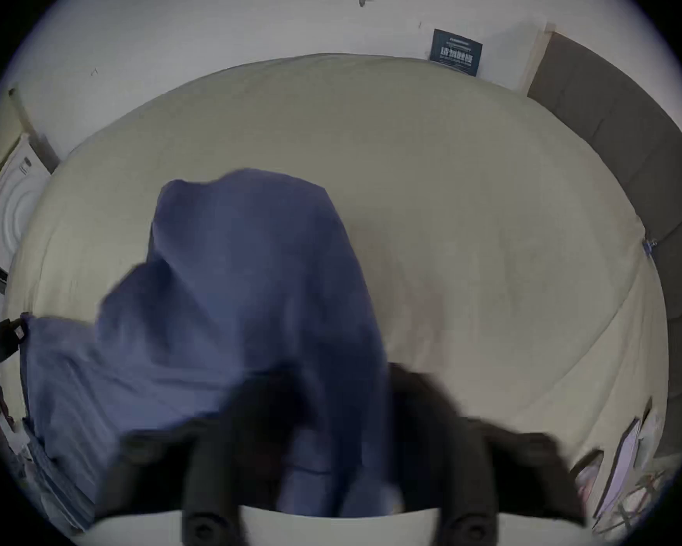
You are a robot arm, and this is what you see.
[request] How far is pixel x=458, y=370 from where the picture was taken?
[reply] 11.3 cm.
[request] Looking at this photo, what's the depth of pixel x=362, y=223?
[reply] 15.3 cm.
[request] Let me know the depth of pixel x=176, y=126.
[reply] 23.7 cm.
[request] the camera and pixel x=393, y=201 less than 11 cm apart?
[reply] No.
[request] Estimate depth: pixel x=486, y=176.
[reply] 17.7 cm.
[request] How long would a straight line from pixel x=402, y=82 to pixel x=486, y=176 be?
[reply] 26.5 cm.
